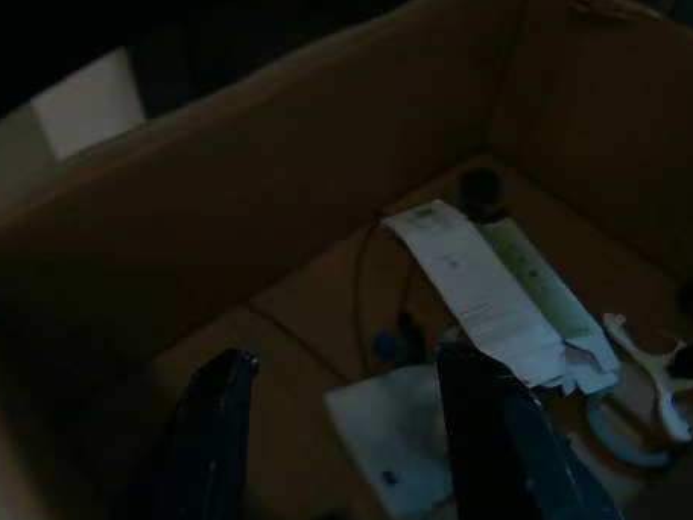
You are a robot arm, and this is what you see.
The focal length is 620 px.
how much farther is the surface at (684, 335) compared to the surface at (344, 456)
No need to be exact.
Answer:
65 mm
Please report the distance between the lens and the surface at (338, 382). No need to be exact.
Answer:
370 mm
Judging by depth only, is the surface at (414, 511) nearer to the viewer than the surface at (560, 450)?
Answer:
No
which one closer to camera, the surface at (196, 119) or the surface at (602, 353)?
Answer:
The surface at (196, 119)
